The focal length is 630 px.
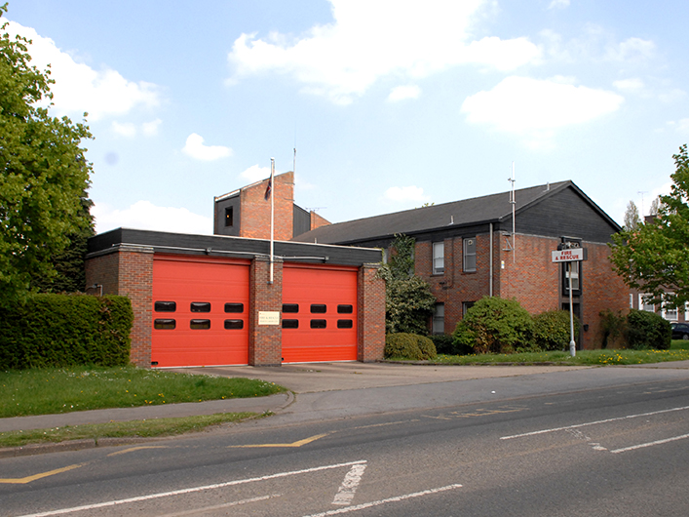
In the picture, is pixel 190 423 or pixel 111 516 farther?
pixel 190 423

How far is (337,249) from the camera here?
84.2ft

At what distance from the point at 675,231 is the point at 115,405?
29823mm

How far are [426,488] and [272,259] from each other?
56.7 feet

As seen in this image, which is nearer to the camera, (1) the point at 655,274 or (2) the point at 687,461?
(2) the point at 687,461

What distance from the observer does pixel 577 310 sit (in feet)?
110

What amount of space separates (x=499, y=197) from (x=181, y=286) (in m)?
19.3

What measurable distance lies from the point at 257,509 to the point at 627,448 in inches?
211

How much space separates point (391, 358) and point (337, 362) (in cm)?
224

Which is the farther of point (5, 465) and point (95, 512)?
point (5, 465)

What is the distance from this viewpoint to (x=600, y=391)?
15249mm

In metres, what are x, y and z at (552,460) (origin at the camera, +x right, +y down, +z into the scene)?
(2.60, 2.53, 7.95)

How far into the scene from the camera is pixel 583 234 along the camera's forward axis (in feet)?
112

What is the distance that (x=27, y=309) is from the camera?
58.5 feet

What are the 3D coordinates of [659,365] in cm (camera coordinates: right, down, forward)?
(1054, 357, 2126)

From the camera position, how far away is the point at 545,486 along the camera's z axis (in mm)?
6802

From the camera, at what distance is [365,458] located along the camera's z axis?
821 cm

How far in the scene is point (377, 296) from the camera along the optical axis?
26.5m

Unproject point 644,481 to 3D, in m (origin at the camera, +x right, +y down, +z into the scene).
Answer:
(3.29, 2.44, 6.96)

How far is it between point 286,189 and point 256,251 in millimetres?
28316

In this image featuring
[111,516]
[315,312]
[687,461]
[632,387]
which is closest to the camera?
[111,516]

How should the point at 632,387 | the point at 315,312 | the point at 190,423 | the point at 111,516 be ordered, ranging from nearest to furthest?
the point at 111,516
the point at 190,423
the point at 632,387
the point at 315,312

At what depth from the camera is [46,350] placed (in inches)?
708
